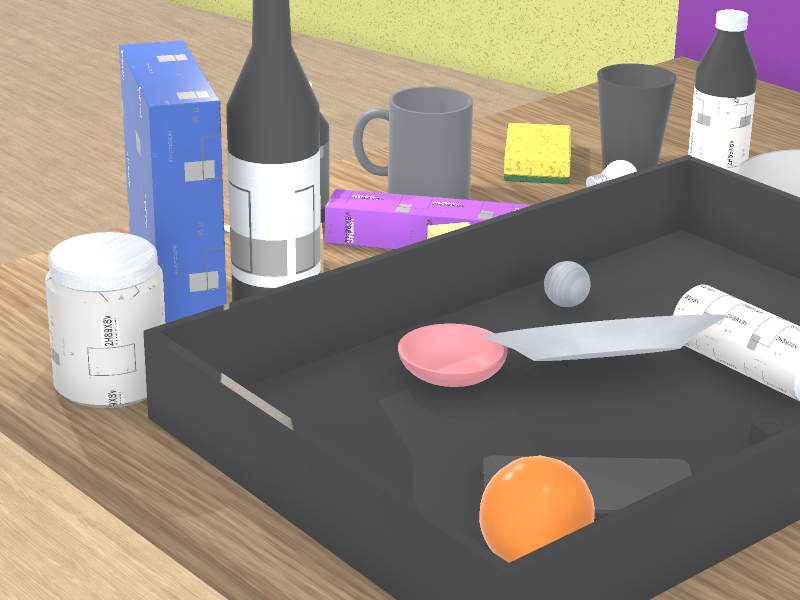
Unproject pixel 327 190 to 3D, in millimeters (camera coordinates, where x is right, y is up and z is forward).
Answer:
(-70, 105, 1660)

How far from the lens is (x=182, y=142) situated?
1.342 meters

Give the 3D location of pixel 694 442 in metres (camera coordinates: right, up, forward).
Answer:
(0.220, -0.107, 1.295)

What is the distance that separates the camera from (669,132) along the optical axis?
190.6 cm

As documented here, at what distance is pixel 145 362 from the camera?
130.0cm

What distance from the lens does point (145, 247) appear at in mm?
1329

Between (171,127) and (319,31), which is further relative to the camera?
(319,31)

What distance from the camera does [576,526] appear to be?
1.108 metres

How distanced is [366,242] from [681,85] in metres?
0.605

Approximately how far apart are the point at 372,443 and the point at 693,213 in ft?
1.635

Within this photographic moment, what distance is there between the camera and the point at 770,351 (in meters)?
1.343

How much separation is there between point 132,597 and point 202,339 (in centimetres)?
127.9

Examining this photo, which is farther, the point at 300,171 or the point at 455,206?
the point at 455,206

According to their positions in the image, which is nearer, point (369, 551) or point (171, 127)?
point (369, 551)

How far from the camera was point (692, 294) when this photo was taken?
140.9 cm

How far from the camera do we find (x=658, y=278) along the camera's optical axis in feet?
5.104

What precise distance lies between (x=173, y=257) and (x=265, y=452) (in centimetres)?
24.8
